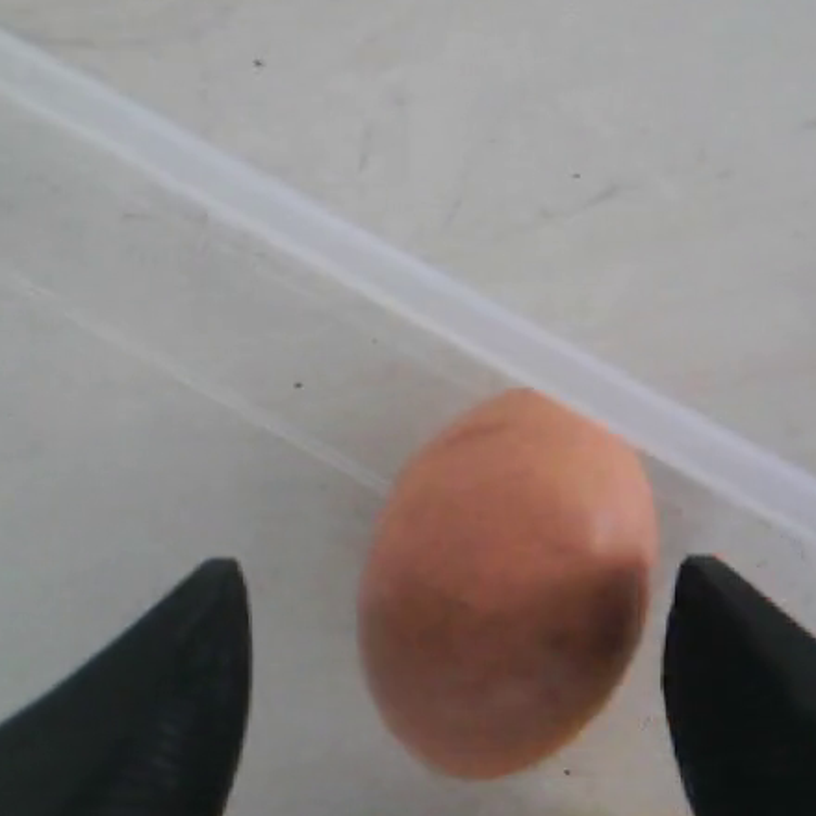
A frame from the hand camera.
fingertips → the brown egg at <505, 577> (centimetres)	1
